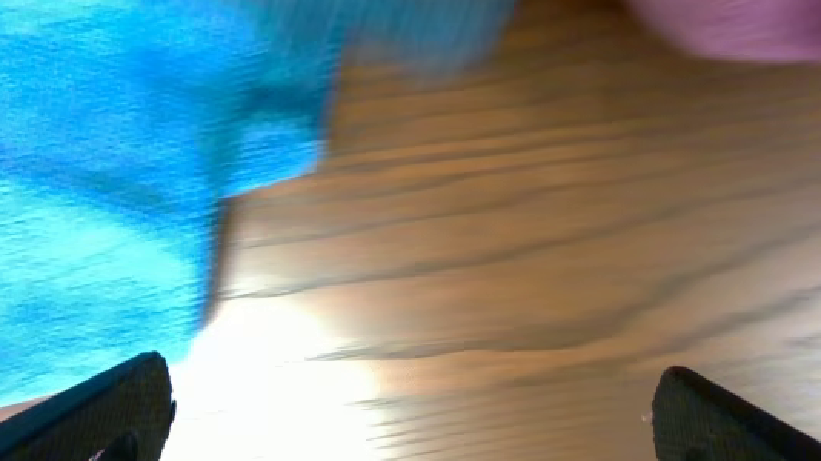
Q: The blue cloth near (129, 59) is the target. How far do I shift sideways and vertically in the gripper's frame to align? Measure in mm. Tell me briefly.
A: You'd move 80 mm to the left and 54 mm up.
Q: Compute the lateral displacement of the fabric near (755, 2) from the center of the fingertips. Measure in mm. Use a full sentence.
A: The horizontal offset in the image from the tool tip to the fabric near (755, 2) is 79 mm to the right.
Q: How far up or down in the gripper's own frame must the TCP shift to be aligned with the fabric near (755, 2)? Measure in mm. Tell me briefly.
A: It's 69 mm up in the gripper's frame.
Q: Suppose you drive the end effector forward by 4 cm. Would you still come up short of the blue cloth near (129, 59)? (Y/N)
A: Y.
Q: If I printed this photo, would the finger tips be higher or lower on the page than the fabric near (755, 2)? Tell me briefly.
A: In the photo, the finger tips appear lower than the fabric near (755, 2).
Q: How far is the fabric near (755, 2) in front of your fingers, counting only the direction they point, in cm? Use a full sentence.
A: The remaining forward travel before the fingers are even with the fabric near (755, 2) is 5.2 cm.
